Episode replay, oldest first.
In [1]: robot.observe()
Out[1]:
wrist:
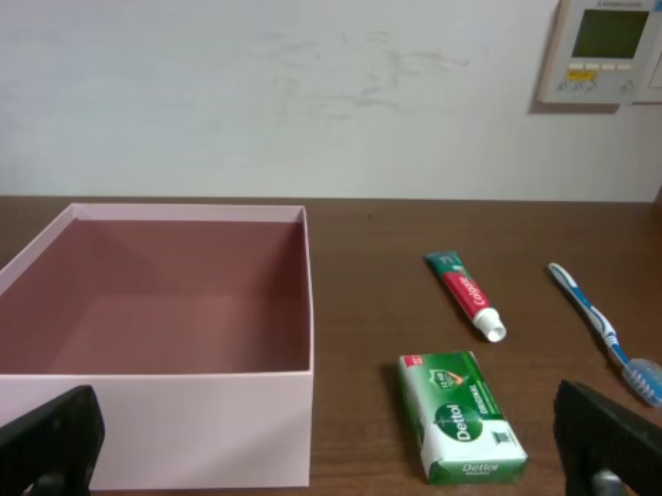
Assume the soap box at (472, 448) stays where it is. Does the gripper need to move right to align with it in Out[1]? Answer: Yes.
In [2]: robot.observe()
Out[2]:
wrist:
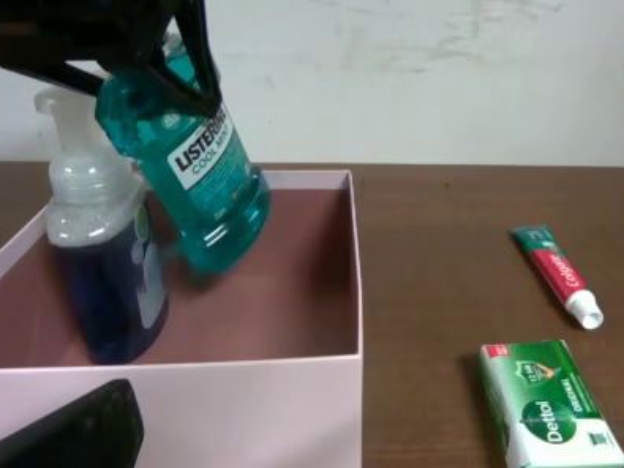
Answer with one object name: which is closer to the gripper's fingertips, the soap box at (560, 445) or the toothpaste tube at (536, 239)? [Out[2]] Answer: The soap box.
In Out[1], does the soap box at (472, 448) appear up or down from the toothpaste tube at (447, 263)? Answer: Down.
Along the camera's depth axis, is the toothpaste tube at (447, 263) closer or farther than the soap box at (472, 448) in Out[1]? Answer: Farther.
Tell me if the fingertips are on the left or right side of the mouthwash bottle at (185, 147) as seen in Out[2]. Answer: Right.
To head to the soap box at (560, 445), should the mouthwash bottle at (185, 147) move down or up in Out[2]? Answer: Down.
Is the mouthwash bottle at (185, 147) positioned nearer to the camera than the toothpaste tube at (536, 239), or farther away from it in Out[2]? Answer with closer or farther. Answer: Closer.
